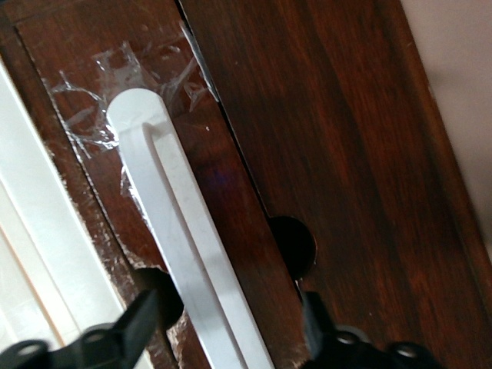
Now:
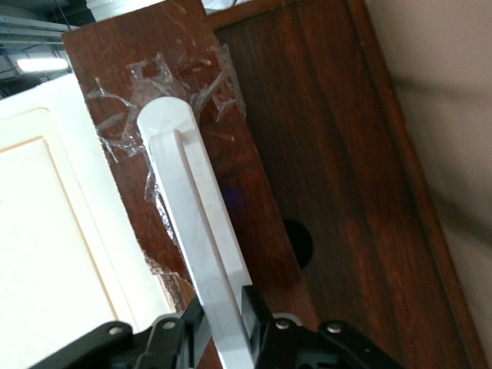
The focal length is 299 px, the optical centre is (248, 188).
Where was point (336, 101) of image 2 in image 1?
[339, 59]
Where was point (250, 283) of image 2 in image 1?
moved
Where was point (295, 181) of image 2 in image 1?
[291, 166]
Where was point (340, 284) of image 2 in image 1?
[353, 292]
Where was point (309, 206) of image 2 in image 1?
[310, 197]
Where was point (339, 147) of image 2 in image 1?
[345, 120]
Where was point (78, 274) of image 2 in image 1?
[11, 302]
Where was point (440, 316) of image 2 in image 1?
[475, 324]
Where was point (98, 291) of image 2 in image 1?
[40, 322]
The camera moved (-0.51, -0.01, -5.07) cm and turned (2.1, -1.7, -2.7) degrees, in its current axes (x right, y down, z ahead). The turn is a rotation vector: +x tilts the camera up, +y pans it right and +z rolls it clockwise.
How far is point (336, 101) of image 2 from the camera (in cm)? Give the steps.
In image 1: (339, 59)
Lens distortion: small
With the camera's turn undone = (339, 59) rotated by (-2.1, 1.7, 2.7) degrees = (353, 75)
Disparity in y = 75 - 101 = -26 px
Pixels from centre = 75 - 188 = -113 px
Depth = (focal length × move down - pixels from centre × move ahead) / disparity = (299 × (-0.01) - (-113) × (-5.07)) / (-26) = (-2.99 - 572.91) / (-26) = -575.9 / (-26) = 22.1 cm
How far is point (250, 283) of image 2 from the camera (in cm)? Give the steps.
In image 1: it moved, so can't triangulate
Depth ≈ 14.7 cm
